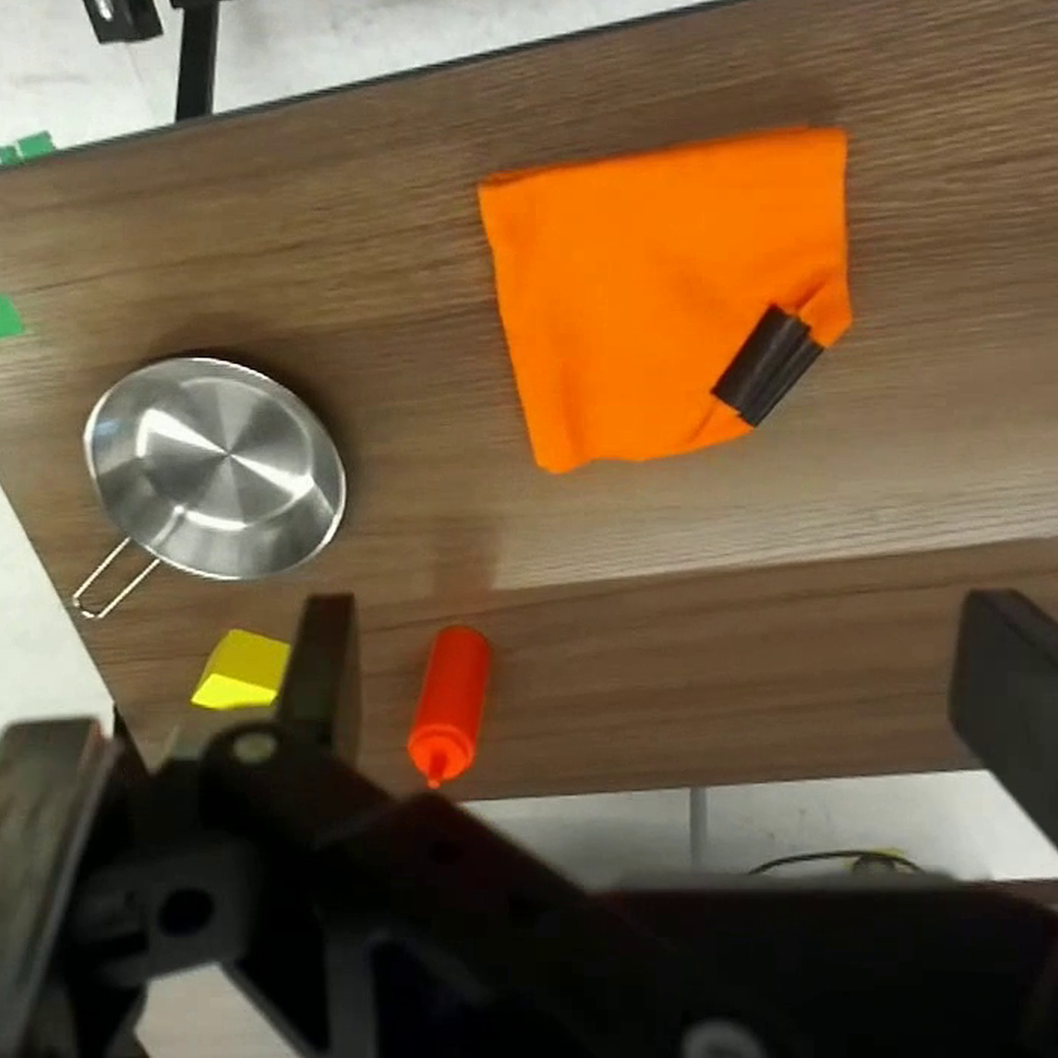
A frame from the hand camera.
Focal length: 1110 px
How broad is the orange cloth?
The orange cloth: about 16 cm.
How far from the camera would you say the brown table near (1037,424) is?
About 53 cm.
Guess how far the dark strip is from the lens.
Its depth is about 51 cm.
